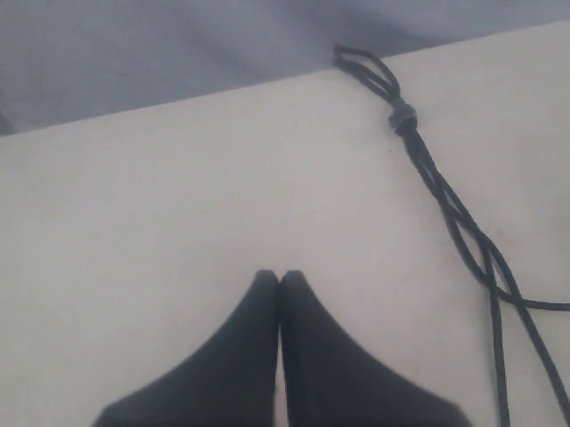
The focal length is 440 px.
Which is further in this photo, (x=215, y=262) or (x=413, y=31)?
(x=413, y=31)

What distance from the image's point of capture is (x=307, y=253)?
42.5 centimetres

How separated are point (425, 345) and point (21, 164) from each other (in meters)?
0.47

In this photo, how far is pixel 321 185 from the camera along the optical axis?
1.563 feet

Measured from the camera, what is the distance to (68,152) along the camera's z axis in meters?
0.52

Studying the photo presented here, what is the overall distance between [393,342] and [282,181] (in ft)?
0.67

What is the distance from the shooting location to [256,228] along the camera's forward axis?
44.6cm

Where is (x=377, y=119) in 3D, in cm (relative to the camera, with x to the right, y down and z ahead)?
(11.4, -9.1, 53.6)

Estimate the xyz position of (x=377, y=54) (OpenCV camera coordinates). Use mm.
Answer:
(139, -207, 652)

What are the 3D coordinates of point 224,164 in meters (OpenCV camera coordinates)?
(-0.067, -0.034, 0.503)

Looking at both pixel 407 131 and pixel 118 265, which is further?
pixel 407 131

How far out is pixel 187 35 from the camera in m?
0.62

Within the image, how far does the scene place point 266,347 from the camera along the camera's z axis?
79mm

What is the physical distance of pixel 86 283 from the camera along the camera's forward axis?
417 millimetres

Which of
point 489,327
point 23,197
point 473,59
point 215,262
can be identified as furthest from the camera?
point 473,59

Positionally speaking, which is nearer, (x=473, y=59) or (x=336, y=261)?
(x=336, y=261)

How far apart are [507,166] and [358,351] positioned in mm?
463

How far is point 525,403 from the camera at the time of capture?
332 millimetres

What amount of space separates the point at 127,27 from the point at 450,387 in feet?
1.89

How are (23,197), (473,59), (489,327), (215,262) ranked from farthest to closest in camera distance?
1. (473,59)
2. (23,197)
3. (215,262)
4. (489,327)

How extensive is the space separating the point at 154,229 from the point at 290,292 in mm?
377

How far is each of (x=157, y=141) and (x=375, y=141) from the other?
260 mm

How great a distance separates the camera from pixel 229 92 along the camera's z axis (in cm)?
58.1
